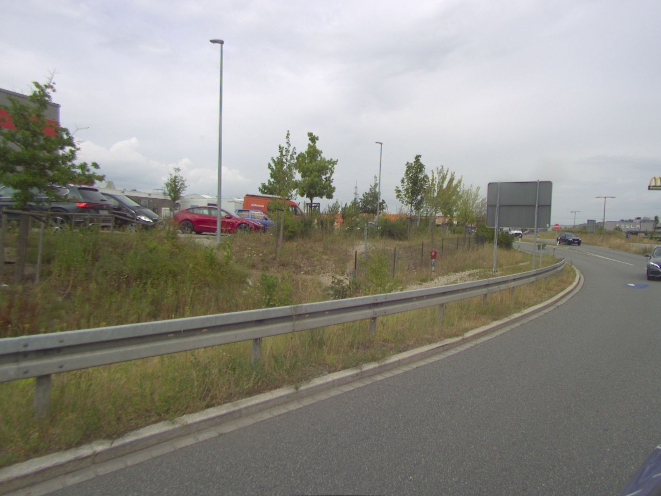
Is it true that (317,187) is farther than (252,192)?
No

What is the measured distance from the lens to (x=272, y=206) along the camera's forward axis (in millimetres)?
19927

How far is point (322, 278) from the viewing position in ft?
50.0

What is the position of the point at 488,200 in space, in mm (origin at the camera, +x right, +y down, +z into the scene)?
(7298, -2112, 18699)

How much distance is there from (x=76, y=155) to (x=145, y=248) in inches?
130

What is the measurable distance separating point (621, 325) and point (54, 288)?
488 inches

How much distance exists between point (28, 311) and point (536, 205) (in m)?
18.0

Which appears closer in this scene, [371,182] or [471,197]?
[471,197]

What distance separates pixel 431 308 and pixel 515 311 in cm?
187

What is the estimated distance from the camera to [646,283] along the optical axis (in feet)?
49.1

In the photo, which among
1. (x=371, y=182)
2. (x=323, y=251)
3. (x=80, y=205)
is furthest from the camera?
(x=371, y=182)

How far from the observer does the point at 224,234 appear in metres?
18.1

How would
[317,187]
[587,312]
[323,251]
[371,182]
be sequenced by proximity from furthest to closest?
[371,182], [317,187], [323,251], [587,312]

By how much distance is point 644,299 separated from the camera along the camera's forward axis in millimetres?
10931

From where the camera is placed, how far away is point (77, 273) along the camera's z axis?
1084 cm

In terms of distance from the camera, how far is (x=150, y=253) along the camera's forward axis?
42.8 feet

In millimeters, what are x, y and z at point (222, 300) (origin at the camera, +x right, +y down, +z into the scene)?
(-3390, 1588, 13045)

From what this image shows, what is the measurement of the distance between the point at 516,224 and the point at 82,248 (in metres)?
16.6

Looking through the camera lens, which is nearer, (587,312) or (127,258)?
(587,312)

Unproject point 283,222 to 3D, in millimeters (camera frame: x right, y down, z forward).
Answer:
(-2112, -1138, 18653)

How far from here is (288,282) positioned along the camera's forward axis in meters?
13.8

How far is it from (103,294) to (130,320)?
4.07 ft

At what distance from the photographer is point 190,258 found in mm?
13866
